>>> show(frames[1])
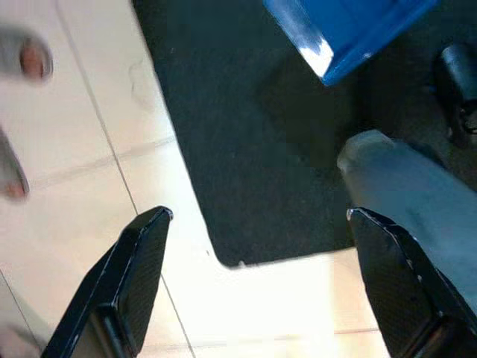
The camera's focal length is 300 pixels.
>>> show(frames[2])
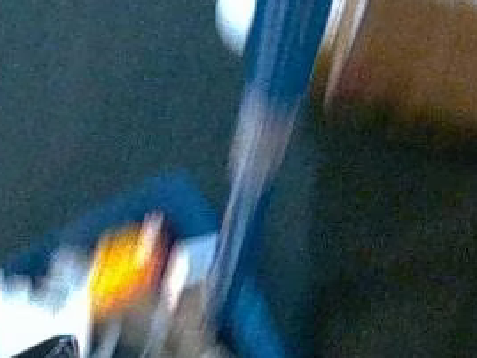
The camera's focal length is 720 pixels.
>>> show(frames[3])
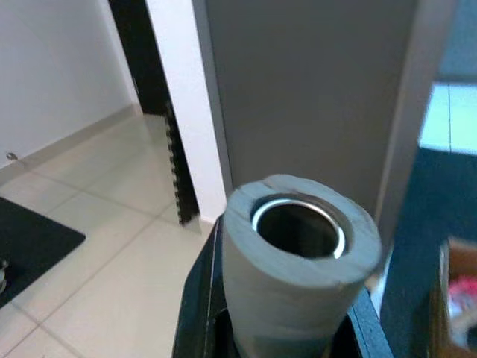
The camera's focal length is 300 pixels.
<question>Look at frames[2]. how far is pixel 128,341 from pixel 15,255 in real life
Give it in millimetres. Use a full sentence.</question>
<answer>Pixel 15,255 and pixel 128,341 are 163 mm apart.</answer>
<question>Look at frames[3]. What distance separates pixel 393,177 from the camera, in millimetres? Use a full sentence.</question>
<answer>In camera coordinates, pixel 393,177 has a depth of 696 mm.</answer>
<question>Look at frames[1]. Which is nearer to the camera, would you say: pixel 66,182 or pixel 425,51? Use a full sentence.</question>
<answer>Looking at pixel 66,182 and pixel 425,51, what sits nearer the lens is pixel 425,51.</answer>
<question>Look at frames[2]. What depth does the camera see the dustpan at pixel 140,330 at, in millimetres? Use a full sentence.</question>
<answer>From where the picture was taken, the dustpan at pixel 140,330 is about 631 mm away.</answer>
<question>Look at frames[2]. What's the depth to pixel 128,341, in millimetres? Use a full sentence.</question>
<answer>Along the camera's viewing axis, pixel 128,341 is 629 mm out.</answer>
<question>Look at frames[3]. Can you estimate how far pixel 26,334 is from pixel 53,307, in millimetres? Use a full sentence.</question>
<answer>From pixel 53,307 to pixel 26,334 it is 89 mm.</answer>
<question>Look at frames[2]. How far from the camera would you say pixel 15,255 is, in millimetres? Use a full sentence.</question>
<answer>The depth at pixel 15,255 is 711 mm.</answer>
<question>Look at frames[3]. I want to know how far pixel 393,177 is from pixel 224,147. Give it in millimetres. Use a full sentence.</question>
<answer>Between pixel 393,177 and pixel 224,147, the distance is 454 mm.</answer>
